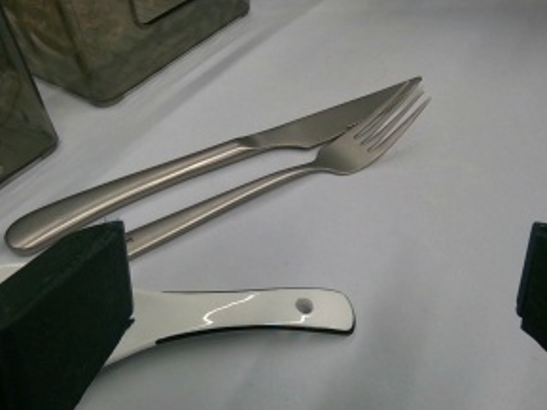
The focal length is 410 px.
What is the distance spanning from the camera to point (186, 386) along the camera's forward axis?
5.28 inches

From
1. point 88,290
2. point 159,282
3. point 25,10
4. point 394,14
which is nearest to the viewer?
point 88,290

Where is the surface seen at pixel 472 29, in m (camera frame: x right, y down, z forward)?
(0.153, -0.136, 0.310)

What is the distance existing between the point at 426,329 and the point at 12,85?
0.195 m

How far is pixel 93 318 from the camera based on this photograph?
76mm

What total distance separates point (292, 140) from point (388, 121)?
6.0cm

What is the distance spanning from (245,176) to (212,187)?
0.017 m

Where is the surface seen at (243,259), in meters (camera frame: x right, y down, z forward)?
(-0.012, 0.022, 0.167)

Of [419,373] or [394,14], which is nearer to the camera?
[419,373]

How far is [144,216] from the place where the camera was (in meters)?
0.180

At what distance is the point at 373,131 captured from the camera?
22.3cm

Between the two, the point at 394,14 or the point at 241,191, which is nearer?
the point at 241,191

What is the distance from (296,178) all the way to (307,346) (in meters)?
0.083

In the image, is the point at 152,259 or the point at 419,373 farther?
the point at 152,259

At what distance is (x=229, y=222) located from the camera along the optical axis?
7.06 inches

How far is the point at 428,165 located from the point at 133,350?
0.526ft

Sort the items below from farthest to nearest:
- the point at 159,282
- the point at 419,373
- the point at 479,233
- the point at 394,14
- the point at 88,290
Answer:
the point at 394,14 > the point at 479,233 > the point at 159,282 > the point at 419,373 > the point at 88,290

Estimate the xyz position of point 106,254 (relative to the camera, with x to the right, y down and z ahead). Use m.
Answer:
(-0.032, 0.009, 0.079)

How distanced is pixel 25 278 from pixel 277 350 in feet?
0.311

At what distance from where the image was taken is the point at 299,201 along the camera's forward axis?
189 mm

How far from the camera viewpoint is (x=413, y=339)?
5.77 inches

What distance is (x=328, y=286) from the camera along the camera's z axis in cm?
16.1

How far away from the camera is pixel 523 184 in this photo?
20.1 centimetres
